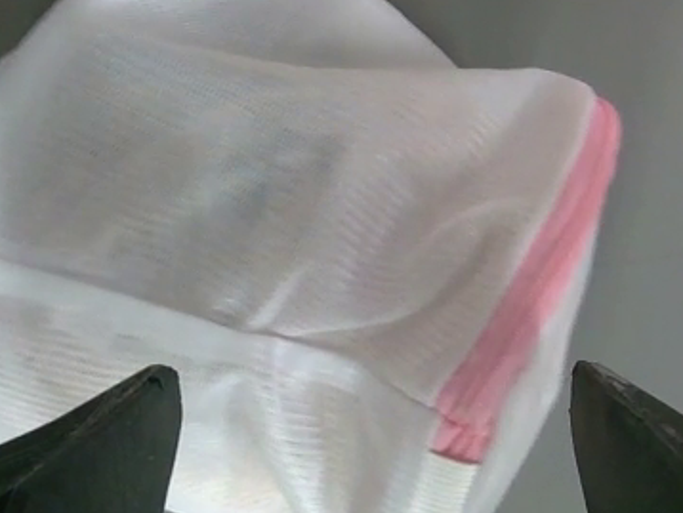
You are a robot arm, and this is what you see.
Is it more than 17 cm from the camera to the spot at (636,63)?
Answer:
yep
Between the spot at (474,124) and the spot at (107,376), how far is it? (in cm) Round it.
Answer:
10 cm
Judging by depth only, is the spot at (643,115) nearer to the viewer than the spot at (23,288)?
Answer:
nope
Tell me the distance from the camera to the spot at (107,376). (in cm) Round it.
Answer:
17 cm
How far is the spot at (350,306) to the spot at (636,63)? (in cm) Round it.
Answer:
24 cm
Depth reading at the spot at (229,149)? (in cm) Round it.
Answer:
17 cm
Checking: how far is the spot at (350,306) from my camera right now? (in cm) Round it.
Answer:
17 cm
